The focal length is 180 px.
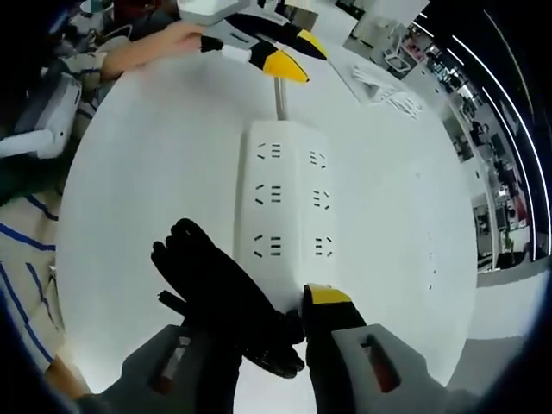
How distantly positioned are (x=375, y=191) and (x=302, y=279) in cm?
17.2

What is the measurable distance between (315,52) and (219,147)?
0.170 metres

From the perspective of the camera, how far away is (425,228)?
9.85 inches

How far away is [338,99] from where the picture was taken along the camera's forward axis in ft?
0.885

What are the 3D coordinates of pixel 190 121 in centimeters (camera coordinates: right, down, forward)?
(-10.2, -10.3, 18.7)

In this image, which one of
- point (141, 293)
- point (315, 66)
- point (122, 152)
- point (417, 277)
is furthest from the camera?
point (315, 66)

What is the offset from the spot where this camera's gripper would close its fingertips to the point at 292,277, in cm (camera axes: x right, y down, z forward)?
(0.4, 0.4, 1.3)

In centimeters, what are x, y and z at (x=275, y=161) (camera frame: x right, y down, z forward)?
(0.1, -4.1, 16.8)

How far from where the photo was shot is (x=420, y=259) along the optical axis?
22.8 cm

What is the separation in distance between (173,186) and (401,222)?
1.020ft

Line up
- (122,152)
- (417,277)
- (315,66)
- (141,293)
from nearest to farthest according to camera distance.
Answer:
(141,293) → (122,152) → (417,277) → (315,66)

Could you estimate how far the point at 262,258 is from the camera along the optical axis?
0.143 metres

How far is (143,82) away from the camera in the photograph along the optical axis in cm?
18.4

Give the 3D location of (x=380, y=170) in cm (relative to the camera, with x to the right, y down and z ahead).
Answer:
(16.6, -5.5, 24.6)

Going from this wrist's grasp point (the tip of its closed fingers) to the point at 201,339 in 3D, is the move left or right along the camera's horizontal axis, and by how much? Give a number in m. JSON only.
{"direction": "left", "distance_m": 0.042}

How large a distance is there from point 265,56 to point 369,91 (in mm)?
299

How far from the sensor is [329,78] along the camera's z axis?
0.286 metres

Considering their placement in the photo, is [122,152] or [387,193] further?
[387,193]

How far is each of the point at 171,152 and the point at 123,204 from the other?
0.079m

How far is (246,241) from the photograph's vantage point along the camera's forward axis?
150 millimetres

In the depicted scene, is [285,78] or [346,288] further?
[346,288]

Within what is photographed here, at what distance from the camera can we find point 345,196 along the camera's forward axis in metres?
0.213

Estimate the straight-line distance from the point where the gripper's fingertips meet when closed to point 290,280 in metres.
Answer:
0.013

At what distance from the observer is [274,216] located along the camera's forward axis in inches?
6.05

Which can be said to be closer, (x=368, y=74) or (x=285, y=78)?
(x=285, y=78)

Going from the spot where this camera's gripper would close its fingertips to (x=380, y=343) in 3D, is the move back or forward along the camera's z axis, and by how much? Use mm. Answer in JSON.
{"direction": "back", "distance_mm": 85}
